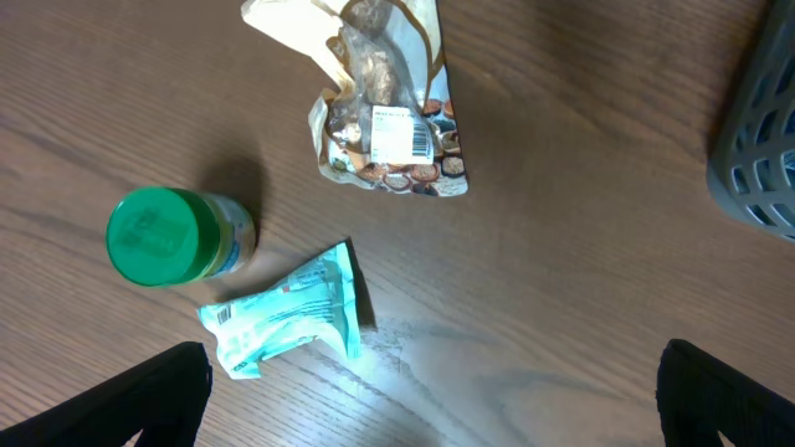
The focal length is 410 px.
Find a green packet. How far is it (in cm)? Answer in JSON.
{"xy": [275, 320], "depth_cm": 28.6}
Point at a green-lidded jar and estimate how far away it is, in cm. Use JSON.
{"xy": [180, 236], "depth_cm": 25.5}
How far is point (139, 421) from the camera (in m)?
0.07
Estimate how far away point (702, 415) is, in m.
0.07
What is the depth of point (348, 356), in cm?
29.8
